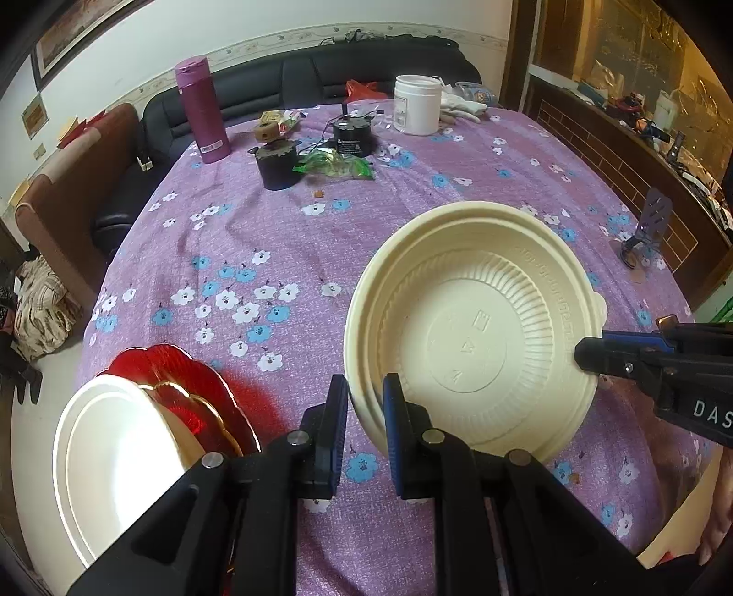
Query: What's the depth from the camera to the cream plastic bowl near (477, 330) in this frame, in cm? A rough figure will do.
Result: 16 centimetres
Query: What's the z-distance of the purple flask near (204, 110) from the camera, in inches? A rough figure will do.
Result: 14 inches
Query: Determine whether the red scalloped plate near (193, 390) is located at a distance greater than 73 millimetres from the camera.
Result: Yes
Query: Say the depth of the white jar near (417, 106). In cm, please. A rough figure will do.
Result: 38 centimetres
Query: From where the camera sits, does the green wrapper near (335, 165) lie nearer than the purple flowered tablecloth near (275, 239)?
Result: No
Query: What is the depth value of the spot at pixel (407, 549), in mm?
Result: 139 millimetres
